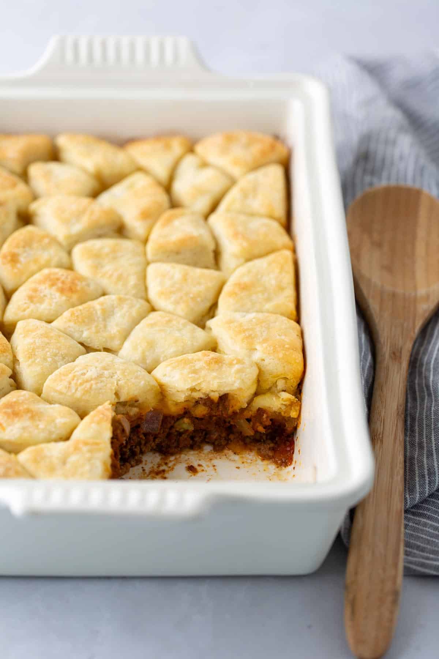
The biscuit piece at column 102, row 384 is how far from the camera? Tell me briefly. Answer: From the lens, the biscuit piece at column 102, row 384 is about 58.1 centimeters away.
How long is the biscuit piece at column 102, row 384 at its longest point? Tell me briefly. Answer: The estimated length of the biscuit piece at column 102, row 384 is 5.8 centimeters.
